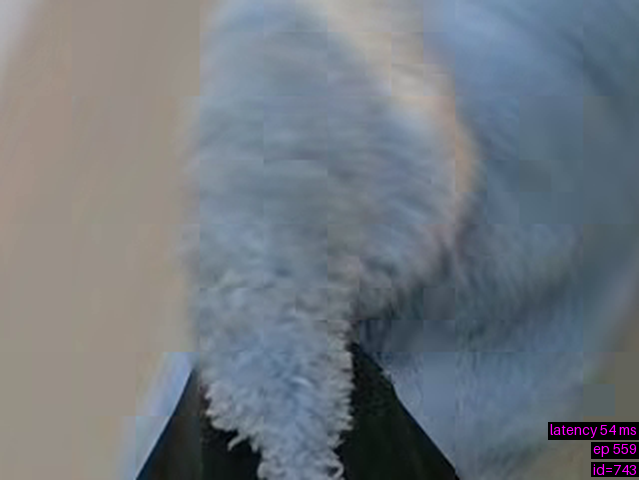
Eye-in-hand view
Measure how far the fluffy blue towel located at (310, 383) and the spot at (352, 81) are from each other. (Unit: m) ~0.038 m
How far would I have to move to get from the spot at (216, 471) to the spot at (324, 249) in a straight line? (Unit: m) ~0.025 m
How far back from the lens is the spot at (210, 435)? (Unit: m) ~0.065 m
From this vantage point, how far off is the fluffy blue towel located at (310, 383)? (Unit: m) ~0.069 m
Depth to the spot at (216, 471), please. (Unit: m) ~0.063 m
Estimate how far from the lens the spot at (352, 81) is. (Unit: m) ~0.092 m
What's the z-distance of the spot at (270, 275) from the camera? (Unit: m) ~0.073 m
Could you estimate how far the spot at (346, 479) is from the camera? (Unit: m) ~0.065 m
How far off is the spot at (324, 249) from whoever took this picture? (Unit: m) ~0.077 m
